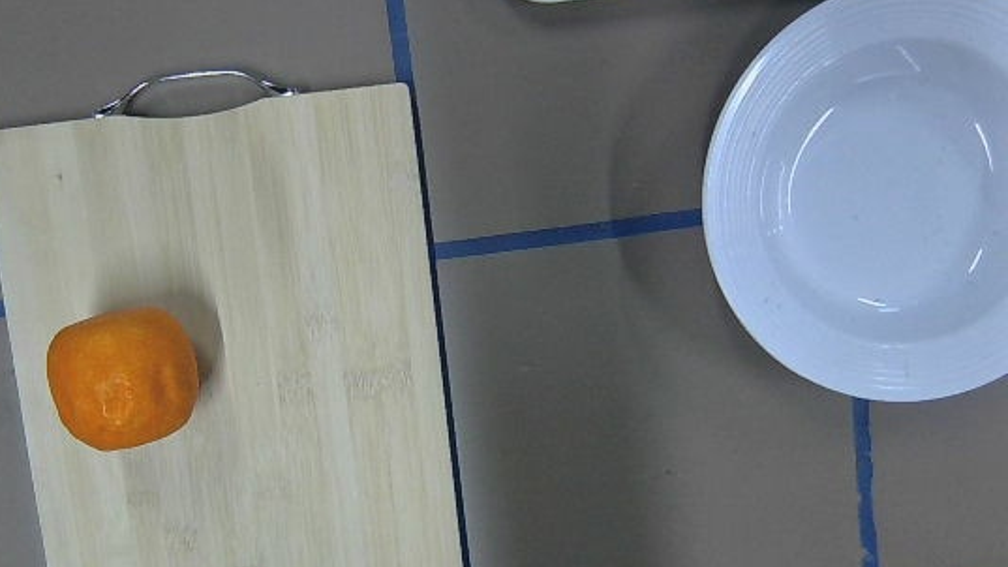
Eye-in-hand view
the orange at pixel (121, 367) grasp width	0.07m.
3D distance between the orange at pixel (121, 367) and the plate at pixel (855, 179)	0.41m.
sensor-to-orange at pixel (121, 367) distance	0.43m.
